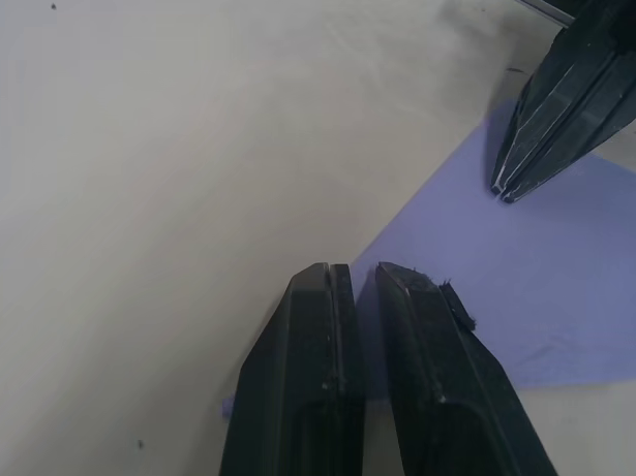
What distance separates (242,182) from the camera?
0.114m

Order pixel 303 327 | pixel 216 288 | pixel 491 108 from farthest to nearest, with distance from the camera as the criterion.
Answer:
pixel 491 108 → pixel 216 288 → pixel 303 327

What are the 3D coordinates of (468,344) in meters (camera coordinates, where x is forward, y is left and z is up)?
(0.066, -0.025, -0.017)

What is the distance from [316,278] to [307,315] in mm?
12

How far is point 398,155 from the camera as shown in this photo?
0.409 ft

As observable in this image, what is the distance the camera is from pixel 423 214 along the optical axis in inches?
4.58

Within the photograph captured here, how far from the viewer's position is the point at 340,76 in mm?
142

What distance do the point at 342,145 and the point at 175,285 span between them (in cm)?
6.4

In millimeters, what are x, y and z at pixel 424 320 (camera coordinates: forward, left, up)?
(67, -18, -14)

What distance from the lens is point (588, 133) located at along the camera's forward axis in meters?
0.109

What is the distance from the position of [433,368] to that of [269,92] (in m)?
0.105

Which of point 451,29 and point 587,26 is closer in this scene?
point 587,26

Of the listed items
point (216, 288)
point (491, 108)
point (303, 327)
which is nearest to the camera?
point (303, 327)

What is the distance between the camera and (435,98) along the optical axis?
141 mm

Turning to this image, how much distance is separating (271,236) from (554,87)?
88 millimetres

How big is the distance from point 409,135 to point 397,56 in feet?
0.134

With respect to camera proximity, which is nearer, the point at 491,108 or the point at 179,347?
the point at 179,347

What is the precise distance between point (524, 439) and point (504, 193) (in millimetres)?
83

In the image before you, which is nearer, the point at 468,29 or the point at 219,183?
the point at 219,183

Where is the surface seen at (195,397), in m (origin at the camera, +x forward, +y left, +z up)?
(0.085, 0.026, -0.033)

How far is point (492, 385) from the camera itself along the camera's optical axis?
0.060 meters

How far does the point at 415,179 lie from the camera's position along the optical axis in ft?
0.396

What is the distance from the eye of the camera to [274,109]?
0.427 ft
